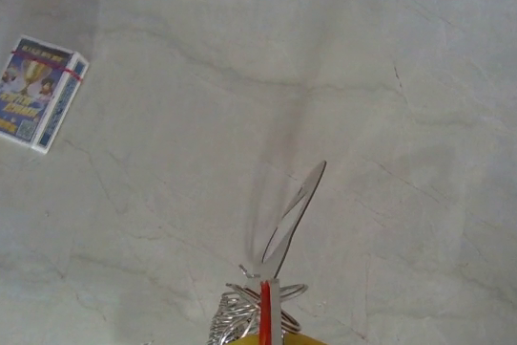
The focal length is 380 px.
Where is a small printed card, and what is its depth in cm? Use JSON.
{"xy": [27, 107], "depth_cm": 30.6}
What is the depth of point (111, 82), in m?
0.320
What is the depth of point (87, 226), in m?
0.302
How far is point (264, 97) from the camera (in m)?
0.301
